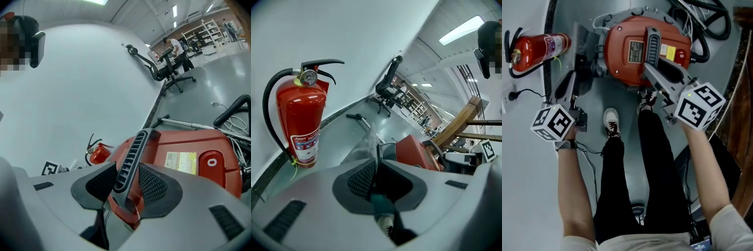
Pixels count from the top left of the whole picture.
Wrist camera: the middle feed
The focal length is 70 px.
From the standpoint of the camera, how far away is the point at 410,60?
9.571 ft

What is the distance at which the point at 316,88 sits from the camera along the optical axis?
0.139 meters

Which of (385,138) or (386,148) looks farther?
(385,138)

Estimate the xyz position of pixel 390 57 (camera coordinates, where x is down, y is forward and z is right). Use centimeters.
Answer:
(-105.7, 87.7, 20.6)

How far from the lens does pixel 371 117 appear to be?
1161 mm

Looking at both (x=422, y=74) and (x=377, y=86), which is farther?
(x=422, y=74)

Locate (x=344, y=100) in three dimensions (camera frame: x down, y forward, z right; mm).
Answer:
(-233, 632, -293)

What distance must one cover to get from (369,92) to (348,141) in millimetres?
1271

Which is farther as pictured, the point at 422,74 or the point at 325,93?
the point at 422,74

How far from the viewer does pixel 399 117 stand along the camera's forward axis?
2.455m

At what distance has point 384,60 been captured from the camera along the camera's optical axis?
811mm

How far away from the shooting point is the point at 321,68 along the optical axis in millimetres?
202

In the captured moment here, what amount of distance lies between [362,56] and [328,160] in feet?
2.305

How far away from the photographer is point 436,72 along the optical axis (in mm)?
2297

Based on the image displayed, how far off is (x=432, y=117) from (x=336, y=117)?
6719 millimetres

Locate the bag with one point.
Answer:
(366, 147)

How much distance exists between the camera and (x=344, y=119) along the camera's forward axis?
0.726 metres

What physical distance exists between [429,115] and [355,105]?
6194 millimetres
